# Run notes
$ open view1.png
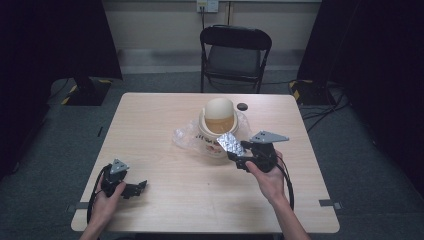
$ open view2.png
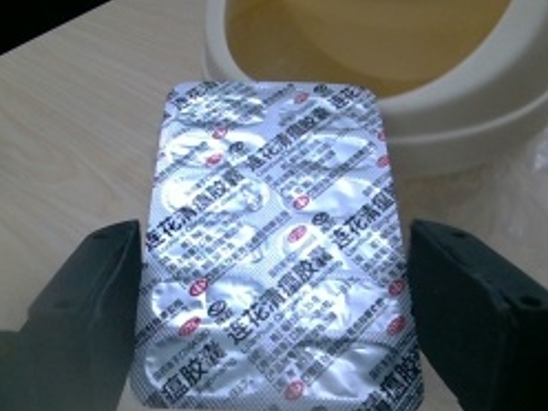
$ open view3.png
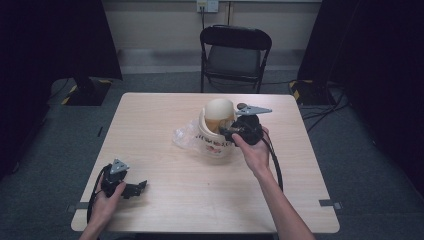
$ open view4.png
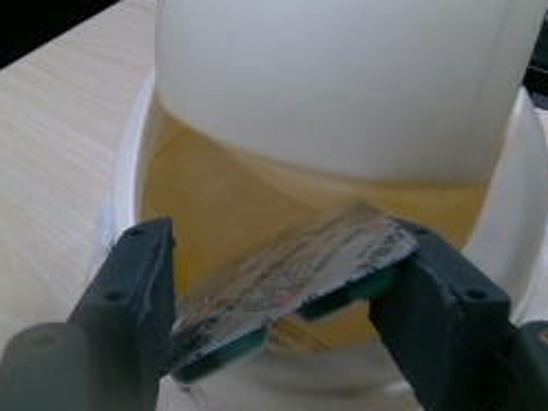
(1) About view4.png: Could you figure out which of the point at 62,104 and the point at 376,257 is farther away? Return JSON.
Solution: {"result": "point at 62,104"}
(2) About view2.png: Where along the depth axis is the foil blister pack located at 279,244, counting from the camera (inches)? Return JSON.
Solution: {"result_in": 3.6}
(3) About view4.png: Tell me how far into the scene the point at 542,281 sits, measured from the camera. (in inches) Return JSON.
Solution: {"result_in": 6.6}
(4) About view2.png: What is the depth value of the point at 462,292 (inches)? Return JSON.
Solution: {"result_in": 3.1}
